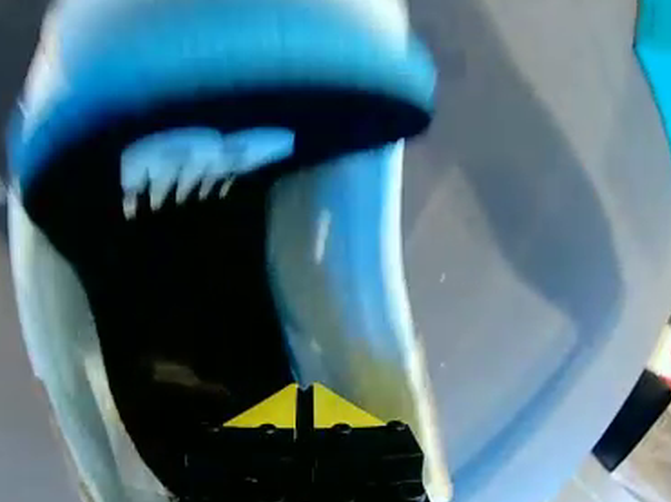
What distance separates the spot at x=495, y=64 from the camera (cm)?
18.4 cm
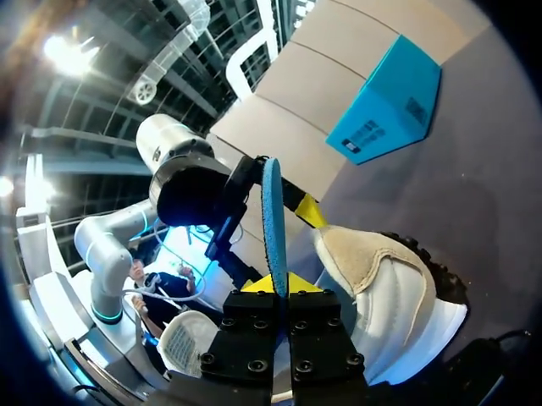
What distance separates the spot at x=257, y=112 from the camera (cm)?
165.2 cm
